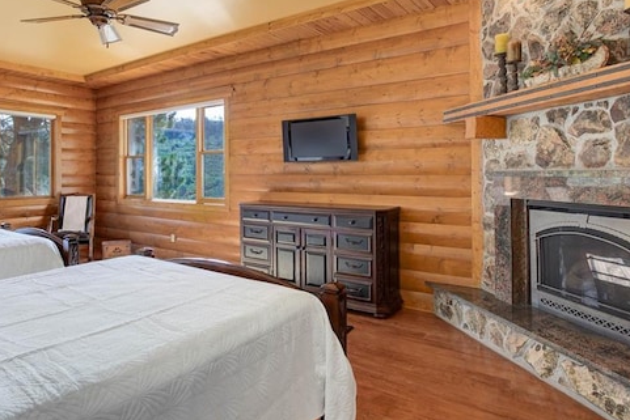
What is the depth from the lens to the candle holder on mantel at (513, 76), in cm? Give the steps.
Edge pixels: (512, 61), (513, 90)
Physical span parallel to the image plane ≈ 21.6 cm
Apparent span = √((513 − 512)² + (90 − 61)²) = 29 px
Focal length ≈ 420 px
Depth = focal length × physical span / apparent span = 420 × 21.6 / 29 = 312.8 cm
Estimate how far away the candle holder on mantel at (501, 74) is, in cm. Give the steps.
Edge pixels: (500, 53), (502, 94)
Physical span parallel to the image plane ≈ 30.3 cm
Apparent span = √((502 − 500)² + (94 − 53)²) = 41 px
Depth = focal length × physical span / apparent span = 420 × 30.3 / 41 = 310.4 cm
